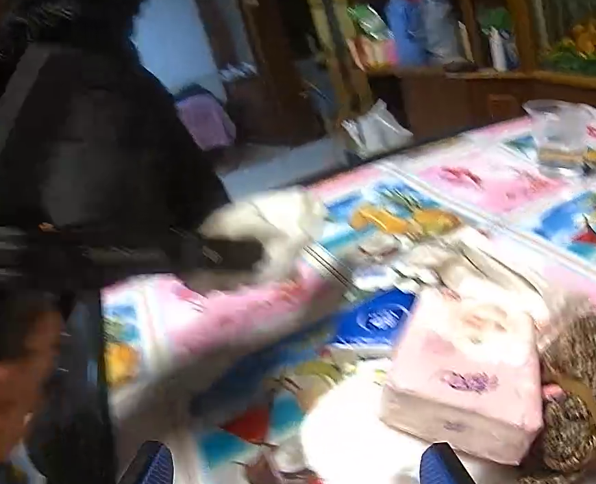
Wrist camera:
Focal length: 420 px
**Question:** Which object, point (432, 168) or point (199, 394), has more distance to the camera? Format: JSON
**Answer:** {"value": "point (432, 168)"}

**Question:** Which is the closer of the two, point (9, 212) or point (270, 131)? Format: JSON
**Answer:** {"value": "point (9, 212)"}

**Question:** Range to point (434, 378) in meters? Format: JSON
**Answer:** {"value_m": 0.124}

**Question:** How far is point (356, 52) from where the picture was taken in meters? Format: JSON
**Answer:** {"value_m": 2.080}

